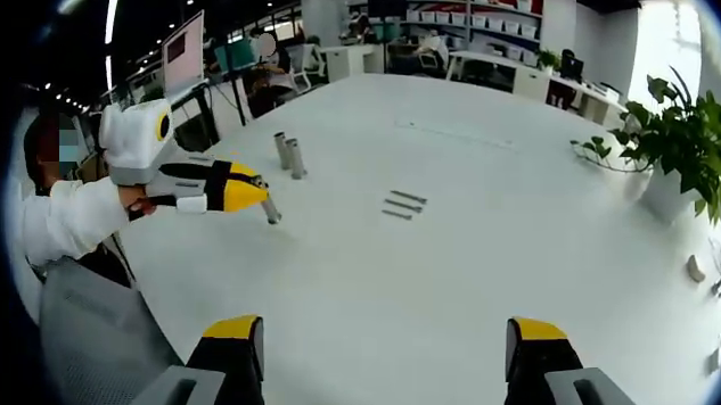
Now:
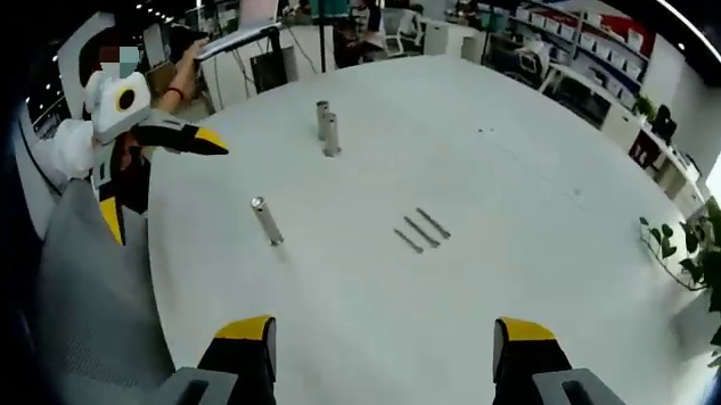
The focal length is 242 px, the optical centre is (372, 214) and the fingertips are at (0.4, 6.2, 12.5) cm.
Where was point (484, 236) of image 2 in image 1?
[451, 193]
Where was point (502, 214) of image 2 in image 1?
[458, 175]
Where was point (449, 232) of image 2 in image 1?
[424, 198]
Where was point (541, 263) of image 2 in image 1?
[504, 199]
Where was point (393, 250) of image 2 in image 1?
[385, 224]
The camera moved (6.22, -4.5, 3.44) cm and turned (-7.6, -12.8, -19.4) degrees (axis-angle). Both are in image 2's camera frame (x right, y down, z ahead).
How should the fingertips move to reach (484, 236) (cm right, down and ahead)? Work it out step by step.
In image 1: (451, 193)
Lens distortion: too large to triangulate
Depth by eye ≈ 26.0 cm
Right of the camera ≈ 13.1 cm
Down from the camera ≈ 2.6 cm
From the fingertips = (right, down, depth) - fingertips = (13.1, 2.6, 26.0) - (0.4, 6.2, 12.5) = (12.7, -3.6, 13.5) cm
If I closed now, would that point be between the fingertips? no
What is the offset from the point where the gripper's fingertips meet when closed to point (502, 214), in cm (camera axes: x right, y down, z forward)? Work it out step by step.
In image 1: (458, 175)
Lens distortion: too large to triangulate
Depth by eye ≈ 28.2 cm
Right of the camera ≈ 17.0 cm
Down from the camera ≈ 0.0 cm
From the fingertips = (right, down, depth) - fingertips = (17.0, 0.0, 28.2) - (0.4, 6.2, 12.5) = (16.6, -6.2, 15.7) cm
If I closed now, would that point be between the fingertips? no
